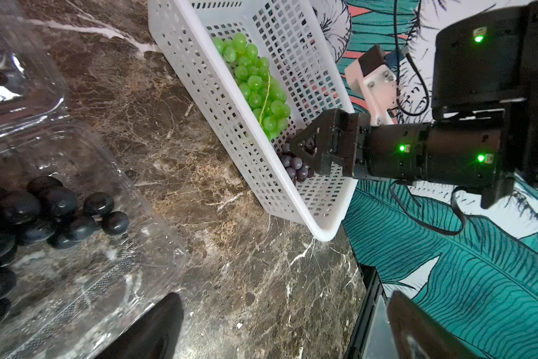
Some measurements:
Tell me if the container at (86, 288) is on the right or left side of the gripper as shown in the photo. left
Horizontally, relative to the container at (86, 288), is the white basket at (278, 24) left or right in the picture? right
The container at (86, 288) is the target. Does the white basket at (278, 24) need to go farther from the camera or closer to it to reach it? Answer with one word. closer
